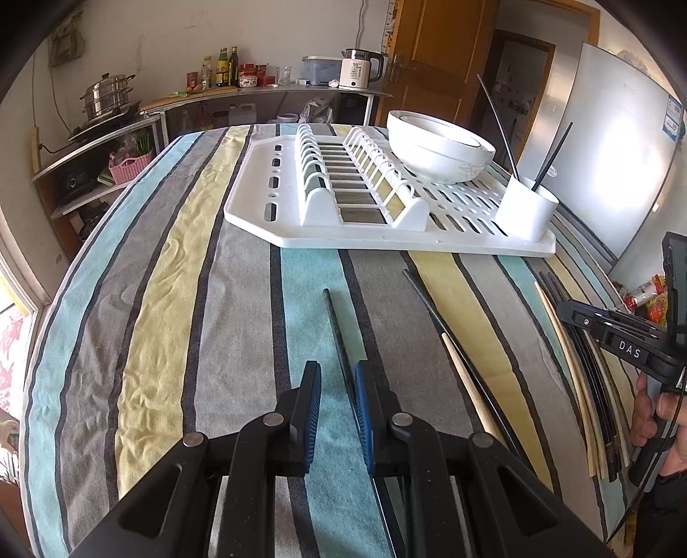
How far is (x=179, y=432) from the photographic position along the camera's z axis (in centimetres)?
10.3

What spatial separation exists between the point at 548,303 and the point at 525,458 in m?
0.16

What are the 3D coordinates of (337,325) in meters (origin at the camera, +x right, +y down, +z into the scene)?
(-0.002, 0.015, 0.159)

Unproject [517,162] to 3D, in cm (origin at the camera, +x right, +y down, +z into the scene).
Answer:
(196.0, -152.7, 214.3)

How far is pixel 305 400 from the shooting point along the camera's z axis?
9.2 centimetres

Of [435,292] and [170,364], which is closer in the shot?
[170,364]

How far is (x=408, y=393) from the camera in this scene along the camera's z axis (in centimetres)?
13.5

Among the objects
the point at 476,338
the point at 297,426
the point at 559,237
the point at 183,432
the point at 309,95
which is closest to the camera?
the point at 297,426

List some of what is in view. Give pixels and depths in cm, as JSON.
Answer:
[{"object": "black chopstick", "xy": [337, 331], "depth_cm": 15.6}, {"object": "striped tablecloth", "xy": [180, 301], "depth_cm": 15.3}]

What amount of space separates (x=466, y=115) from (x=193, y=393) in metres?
2.14

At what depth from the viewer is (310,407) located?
0.09m

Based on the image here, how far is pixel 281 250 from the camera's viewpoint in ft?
0.64

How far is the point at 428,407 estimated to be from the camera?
0.13 metres

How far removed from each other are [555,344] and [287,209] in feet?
0.86

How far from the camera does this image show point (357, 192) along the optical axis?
0.26m

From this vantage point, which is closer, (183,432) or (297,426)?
(297,426)

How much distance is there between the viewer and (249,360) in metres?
0.14

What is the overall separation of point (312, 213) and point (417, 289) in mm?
96
